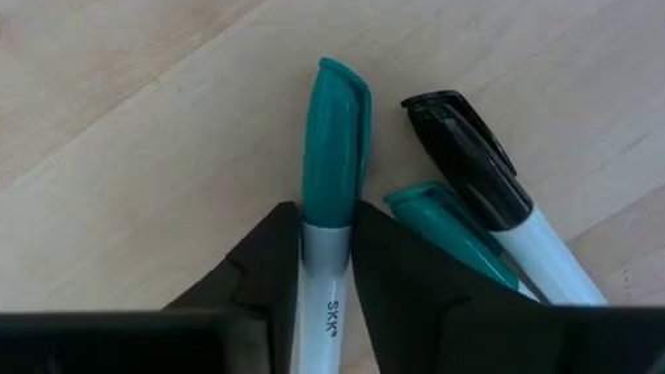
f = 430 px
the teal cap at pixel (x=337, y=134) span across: 0.014m.
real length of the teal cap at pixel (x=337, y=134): 0.036m.
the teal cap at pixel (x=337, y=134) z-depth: 0.094m.
